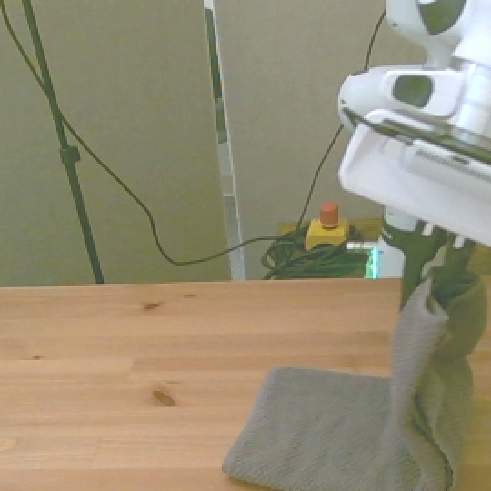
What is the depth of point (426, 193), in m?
0.571
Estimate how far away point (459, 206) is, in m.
0.565
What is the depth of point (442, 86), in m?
0.525
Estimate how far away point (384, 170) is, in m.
0.578
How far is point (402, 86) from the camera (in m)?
0.539
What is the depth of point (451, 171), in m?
0.561
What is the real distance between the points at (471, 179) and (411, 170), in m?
0.048
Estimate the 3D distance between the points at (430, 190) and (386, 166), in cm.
4.1
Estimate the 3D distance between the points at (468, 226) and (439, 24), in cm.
16.1
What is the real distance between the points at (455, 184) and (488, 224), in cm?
4.1
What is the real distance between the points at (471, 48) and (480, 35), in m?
0.010
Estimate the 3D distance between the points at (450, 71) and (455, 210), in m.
0.105
